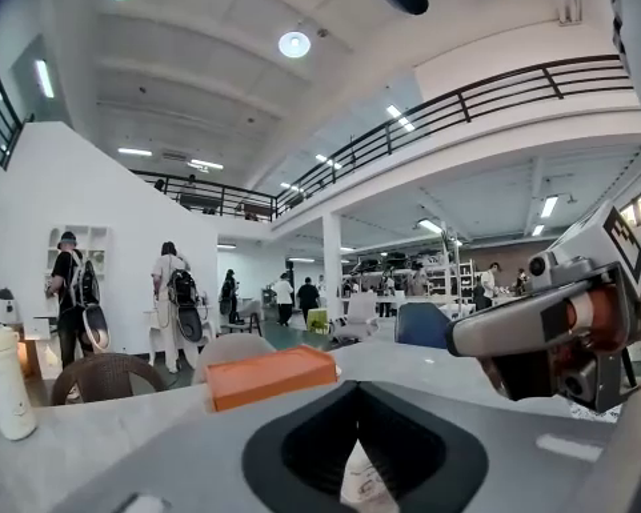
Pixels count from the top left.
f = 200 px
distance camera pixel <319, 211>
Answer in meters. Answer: 3.972 m
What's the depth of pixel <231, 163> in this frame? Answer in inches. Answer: 286.1 in
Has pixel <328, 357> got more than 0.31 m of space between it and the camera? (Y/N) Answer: Y
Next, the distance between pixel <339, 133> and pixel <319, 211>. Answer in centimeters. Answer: 363.1 cm
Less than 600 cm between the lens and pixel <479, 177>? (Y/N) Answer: Y
